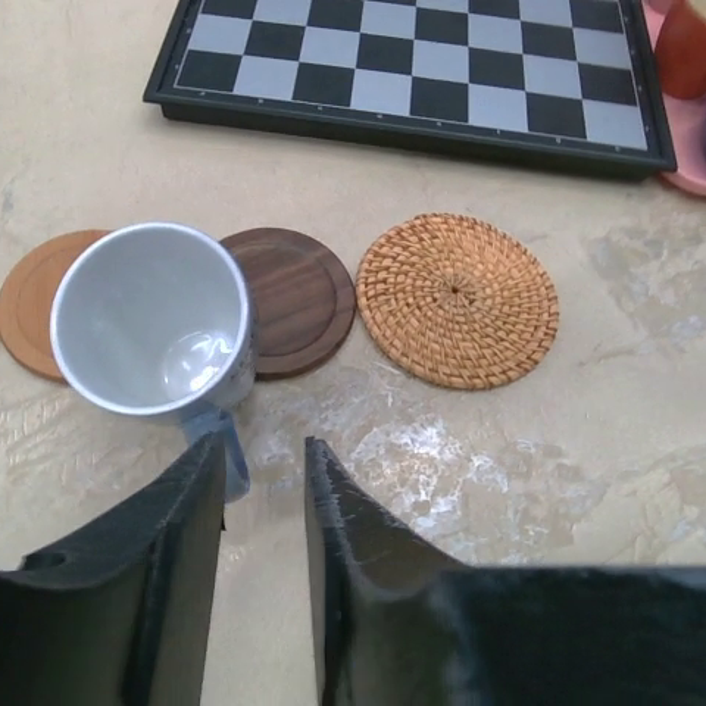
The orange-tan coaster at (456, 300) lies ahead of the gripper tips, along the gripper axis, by 141 millimetres.
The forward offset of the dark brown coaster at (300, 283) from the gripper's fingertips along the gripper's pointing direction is 149 millimetres.
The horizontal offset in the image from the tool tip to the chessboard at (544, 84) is 167 millimetres to the right.
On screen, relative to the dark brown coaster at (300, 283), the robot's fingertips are lower.
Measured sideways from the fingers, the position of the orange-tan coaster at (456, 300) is 94 millimetres to the right.
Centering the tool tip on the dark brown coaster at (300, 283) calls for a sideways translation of 12 millimetres to the right.
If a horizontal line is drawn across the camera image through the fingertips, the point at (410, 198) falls above it.
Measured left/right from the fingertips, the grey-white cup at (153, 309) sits 50 millimetres to the left.
